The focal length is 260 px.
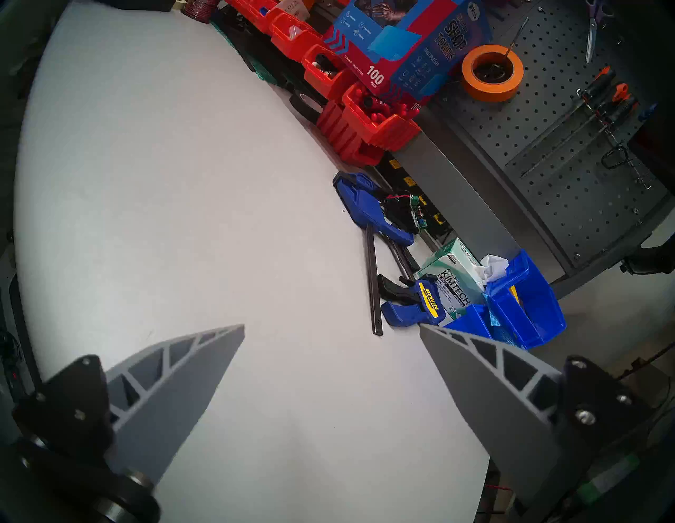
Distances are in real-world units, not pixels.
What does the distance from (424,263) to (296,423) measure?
16.24 inches

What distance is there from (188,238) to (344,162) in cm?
43.5

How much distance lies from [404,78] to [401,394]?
481 mm

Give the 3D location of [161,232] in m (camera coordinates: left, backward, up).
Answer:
(0.139, -0.195, 0.022)

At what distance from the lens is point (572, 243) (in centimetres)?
43.1

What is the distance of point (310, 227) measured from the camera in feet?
1.092

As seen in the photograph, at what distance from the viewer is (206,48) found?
0.482m

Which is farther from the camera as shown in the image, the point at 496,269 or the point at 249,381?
the point at 496,269

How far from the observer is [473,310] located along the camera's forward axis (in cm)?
32.9

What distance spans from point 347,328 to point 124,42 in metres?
0.567

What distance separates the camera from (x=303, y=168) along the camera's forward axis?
0.422m

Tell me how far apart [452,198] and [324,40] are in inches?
15.96

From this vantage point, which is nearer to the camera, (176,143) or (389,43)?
(176,143)

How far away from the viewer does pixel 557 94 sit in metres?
0.384

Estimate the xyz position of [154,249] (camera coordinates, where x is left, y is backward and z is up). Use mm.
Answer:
(137, -184, 8)

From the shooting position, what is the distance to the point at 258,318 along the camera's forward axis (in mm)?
208

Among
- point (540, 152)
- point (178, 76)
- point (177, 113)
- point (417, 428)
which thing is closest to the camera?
point (417, 428)

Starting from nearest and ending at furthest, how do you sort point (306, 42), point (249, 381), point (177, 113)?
point (249, 381), point (177, 113), point (306, 42)

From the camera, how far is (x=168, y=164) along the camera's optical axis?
240 millimetres

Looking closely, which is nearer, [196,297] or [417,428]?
[196,297]

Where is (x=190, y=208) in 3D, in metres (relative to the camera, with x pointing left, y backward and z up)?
(0.132, -0.228, 0.048)

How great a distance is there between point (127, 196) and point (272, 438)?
21.9 cm

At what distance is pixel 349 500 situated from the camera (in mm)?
161
